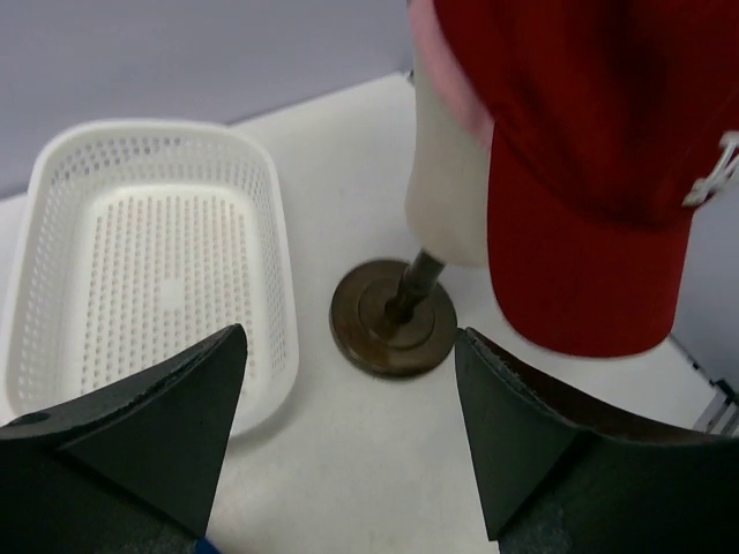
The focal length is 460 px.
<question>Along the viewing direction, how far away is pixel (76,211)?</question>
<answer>50.4 cm</answer>
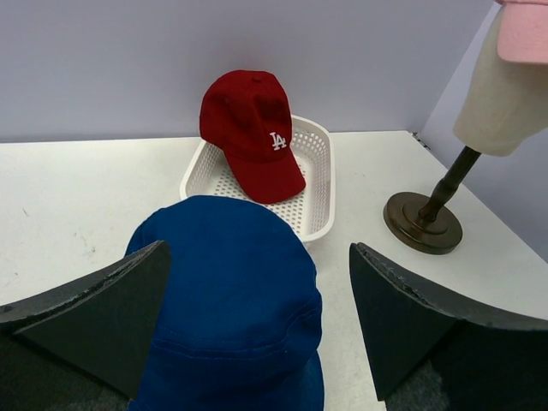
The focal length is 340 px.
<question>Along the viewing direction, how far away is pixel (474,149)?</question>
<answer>50.3 cm</answer>
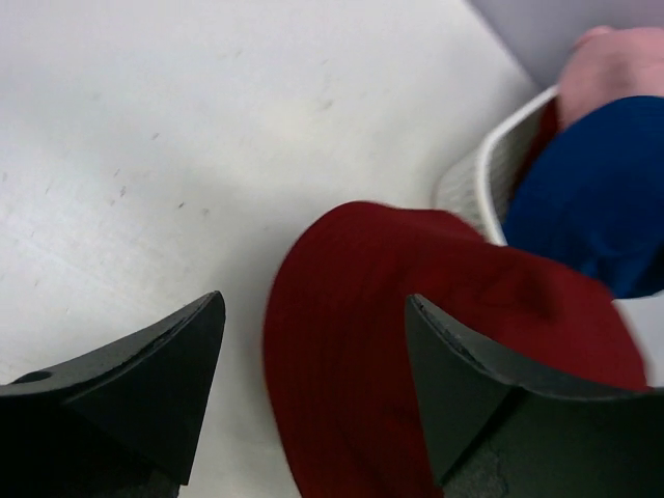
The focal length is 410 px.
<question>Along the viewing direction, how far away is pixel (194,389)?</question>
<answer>11.8 cm</answer>
